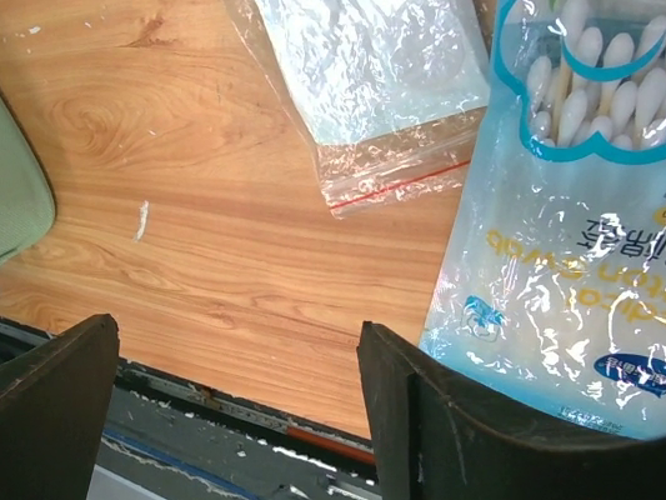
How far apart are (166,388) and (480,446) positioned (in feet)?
1.065

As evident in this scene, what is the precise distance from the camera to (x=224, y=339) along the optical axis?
0.292 meters

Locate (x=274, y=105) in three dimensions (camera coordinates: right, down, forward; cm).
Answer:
(-2.3, -5.6, 20.8)

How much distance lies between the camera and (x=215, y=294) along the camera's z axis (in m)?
0.277

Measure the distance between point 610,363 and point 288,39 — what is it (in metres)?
0.153

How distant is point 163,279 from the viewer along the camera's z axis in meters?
0.291

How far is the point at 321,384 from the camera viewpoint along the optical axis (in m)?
0.275

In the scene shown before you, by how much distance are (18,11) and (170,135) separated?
0.329 feet

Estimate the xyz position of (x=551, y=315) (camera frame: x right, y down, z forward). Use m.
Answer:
(0.071, 0.022, 0.188)

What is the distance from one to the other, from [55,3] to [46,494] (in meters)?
0.221

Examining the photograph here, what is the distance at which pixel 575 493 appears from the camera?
0.051 meters

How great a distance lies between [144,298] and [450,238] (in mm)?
194

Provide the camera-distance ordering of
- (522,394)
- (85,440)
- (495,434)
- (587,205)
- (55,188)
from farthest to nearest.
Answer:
(55,188), (522,394), (587,205), (85,440), (495,434)

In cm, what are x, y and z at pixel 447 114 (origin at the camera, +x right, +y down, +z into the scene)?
(3.6, -4.3, 17.9)

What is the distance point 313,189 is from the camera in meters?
0.219

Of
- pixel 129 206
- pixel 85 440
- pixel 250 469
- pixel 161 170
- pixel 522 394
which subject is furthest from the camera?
pixel 250 469

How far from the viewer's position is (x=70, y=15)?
229mm

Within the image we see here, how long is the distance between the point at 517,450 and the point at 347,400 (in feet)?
0.713

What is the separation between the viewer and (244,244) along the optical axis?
0.251 m

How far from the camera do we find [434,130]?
184 mm

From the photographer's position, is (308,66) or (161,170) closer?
(308,66)

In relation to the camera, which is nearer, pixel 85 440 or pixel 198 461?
pixel 85 440

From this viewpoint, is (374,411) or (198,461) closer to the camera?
(374,411)
